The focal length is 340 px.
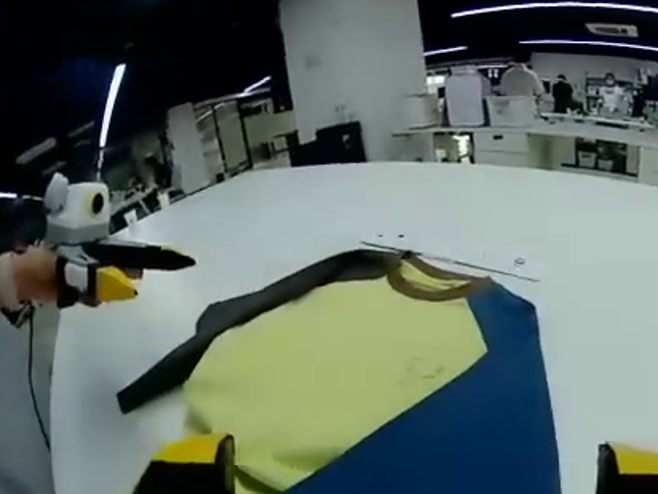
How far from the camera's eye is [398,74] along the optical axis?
2782 millimetres

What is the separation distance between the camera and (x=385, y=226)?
589 mm

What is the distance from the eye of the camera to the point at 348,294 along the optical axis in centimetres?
39.0

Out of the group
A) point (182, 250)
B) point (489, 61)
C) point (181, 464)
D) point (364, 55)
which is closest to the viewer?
point (181, 464)

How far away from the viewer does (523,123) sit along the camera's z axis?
188.2cm

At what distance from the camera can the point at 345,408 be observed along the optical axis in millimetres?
224

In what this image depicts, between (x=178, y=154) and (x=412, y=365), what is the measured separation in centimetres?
625.4

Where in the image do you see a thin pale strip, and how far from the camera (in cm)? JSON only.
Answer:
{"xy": [463, 262], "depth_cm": 40.4}

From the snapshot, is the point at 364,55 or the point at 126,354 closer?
the point at 126,354

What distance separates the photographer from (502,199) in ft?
1.992

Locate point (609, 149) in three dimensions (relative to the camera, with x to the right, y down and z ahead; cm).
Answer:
(332.9, -136.7, 297.9)

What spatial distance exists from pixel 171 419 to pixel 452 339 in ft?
0.912

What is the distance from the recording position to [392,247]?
19.66 inches

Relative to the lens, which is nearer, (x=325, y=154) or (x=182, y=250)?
(x=182, y=250)

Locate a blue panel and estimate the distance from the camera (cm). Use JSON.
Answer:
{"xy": [447, 461], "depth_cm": 15.0}

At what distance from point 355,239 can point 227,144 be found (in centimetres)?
590.1

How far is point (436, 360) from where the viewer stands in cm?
25.4

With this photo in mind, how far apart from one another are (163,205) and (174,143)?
4.632 metres

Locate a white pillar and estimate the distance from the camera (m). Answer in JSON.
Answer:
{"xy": [352, 69], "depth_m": 2.531}

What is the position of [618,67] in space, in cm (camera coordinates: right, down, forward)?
(446.9, -328.8, 346.5)

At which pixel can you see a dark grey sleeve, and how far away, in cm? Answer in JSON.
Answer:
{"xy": [218, 318], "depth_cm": 36.7}
